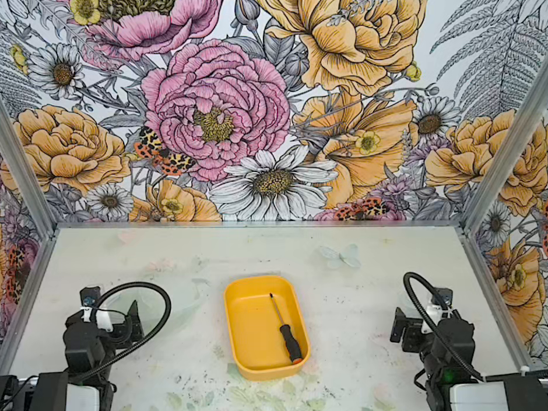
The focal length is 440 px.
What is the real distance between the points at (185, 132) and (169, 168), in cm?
11.7
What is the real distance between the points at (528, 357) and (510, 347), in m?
0.058
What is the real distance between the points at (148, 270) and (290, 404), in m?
0.488
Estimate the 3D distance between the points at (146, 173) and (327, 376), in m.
0.674
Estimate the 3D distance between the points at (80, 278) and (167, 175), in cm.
34.4
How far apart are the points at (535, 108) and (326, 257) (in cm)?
57.0
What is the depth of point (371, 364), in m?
0.974
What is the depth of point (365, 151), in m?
1.100
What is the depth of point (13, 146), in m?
1.050
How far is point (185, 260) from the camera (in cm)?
116.1
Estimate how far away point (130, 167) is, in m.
1.136
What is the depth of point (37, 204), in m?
1.195
